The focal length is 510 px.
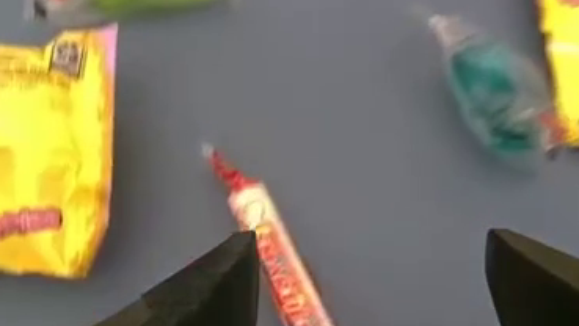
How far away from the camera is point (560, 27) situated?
0.189 metres

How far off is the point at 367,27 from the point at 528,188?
0.273ft

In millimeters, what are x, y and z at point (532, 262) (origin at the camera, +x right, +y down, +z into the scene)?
(41, 17, 82)

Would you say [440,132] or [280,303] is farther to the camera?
[440,132]

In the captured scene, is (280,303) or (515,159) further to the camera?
(515,159)

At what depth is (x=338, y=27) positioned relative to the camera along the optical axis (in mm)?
192

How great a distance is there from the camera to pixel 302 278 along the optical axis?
0.148m

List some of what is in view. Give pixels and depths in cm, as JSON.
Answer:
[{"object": "yellow candy packet", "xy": [7, 154], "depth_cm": 14.4}]

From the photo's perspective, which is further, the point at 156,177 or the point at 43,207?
the point at 156,177

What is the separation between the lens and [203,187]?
16.4 cm

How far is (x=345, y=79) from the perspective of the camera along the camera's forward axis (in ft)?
0.600

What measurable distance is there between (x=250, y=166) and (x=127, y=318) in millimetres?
102

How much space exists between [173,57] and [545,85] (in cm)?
13.6

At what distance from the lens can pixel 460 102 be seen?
6.63 inches

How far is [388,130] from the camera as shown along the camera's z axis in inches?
6.90

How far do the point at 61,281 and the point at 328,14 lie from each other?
0.424ft

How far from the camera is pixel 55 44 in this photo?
160mm

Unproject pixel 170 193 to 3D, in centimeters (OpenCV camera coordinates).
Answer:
(-3.7, 1.0, 16.3)
